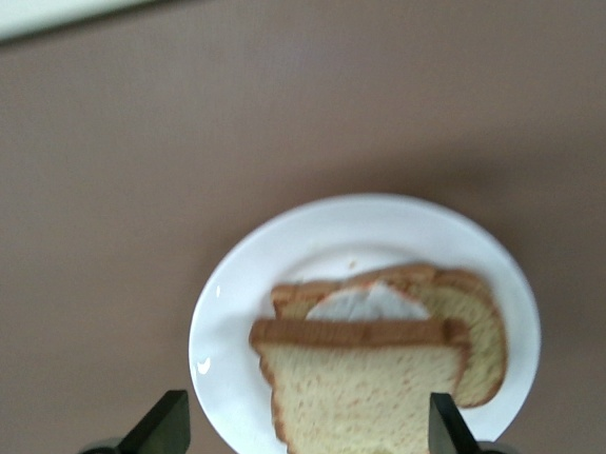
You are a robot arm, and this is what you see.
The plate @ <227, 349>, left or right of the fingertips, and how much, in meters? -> 0.062 meters left
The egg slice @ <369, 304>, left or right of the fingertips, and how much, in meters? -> 0.030 meters right
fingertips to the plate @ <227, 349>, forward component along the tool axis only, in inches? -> roughly 4.1 inches
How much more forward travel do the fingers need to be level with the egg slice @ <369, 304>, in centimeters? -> roughly 9.0 centimeters
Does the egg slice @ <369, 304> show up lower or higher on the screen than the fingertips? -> higher
